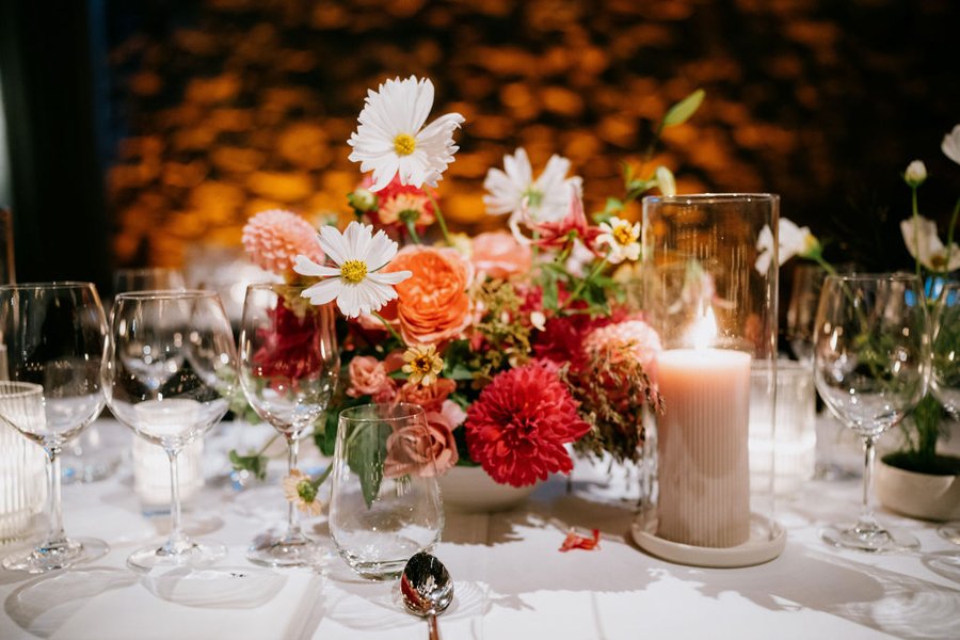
[request] The water glass at pixel (383, 489): how wide in mm?
[reply] 75
[request] How long do you think the white pillar candle is in mm?
[reply] 153
[request] What does the glass hurricane cylinder measure across in mm?
[reply] 93
[request] Please tell me how long the wine glass at pixel (287, 390) is. Give it in mm.
[reply] 218
[request] Edge to edge, how wide is the wine glass at pixel (287, 390) in mm?
[reply] 70
[request] In the real world, how wide is the empty drinking glass at pixel (171, 390) in mm?
[reply] 94
[request] Which is bigger, really: the glass hurricane cylinder or the empty drinking glass at pixel (171, 390)?
[reply] glass hurricane cylinder
[request] Is the width of the white pillar candle above 34 millimeters?
[reply] yes
